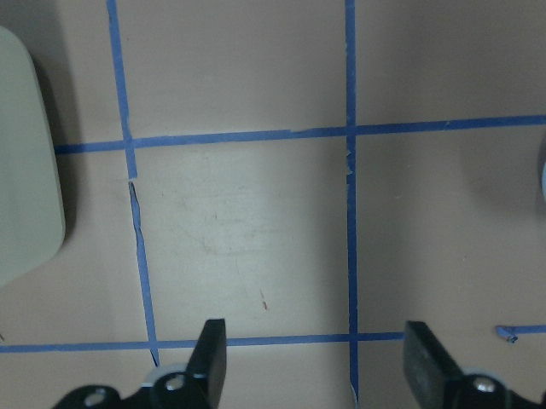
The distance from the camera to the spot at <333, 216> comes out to 17.4 inches.
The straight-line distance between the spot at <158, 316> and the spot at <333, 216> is 9.5 inches.
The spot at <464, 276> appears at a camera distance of 17.7 inches.
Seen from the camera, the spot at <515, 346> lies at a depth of 18.3 inches.
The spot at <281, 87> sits 16.5 inches from the camera.
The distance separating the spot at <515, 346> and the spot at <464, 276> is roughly 4.3 inches.
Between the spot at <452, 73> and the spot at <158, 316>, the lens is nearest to the spot at <452, 73>.
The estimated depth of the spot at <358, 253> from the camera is 17.7 inches.
